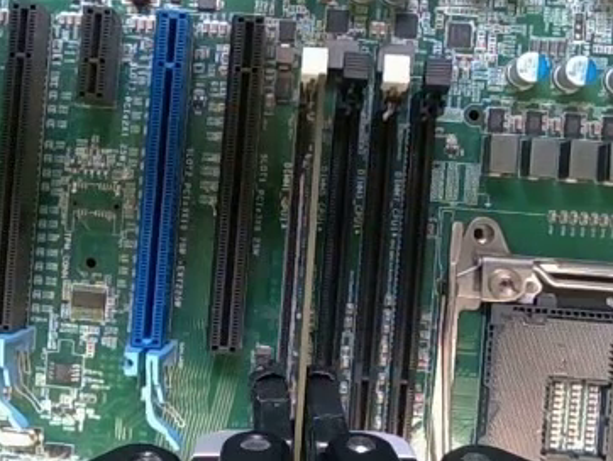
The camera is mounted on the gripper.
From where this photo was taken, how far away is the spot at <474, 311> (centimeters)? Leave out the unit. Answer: 18.7
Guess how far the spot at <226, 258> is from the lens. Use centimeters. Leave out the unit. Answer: 18.0
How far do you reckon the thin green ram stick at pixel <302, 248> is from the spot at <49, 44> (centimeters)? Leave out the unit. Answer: 9.2
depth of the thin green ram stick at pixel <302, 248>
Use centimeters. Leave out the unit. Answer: 18.4
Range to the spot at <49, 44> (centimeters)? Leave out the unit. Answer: 18.1
